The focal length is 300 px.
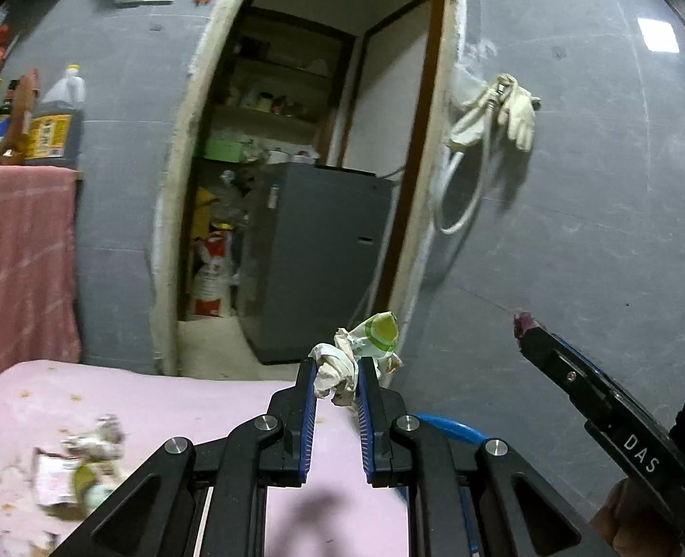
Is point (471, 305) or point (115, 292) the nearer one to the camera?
point (115, 292)

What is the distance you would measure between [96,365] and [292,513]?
724mm

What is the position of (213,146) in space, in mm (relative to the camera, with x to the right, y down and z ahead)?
(-742, -774, 1469)

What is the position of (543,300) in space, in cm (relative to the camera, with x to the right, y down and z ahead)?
(50.7, 4.8, 61.5)

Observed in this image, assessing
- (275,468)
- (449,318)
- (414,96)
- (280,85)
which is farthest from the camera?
(280,85)

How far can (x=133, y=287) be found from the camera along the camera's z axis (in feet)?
1.859

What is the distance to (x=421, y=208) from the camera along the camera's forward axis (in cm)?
86.6

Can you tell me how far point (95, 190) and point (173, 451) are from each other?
2.257 feet

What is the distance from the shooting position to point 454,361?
2.817 ft

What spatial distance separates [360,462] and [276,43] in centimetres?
226.8

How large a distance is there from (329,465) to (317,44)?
2335 millimetres

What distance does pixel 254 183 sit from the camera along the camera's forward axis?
138.2cm

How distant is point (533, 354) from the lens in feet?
0.419

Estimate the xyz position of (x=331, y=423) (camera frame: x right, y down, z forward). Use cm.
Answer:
(-1.0, 15.4, 28.7)

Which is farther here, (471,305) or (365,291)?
(365,291)

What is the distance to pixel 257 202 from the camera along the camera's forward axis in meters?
1.289

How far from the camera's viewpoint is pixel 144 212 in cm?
53.6

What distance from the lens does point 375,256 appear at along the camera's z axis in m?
1.292

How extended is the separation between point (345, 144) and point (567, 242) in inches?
60.36

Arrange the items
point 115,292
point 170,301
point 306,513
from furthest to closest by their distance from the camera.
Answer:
point 170,301, point 115,292, point 306,513

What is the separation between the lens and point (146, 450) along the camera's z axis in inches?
7.26

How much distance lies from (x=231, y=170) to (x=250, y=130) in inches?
16.18

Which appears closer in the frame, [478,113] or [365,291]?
[478,113]
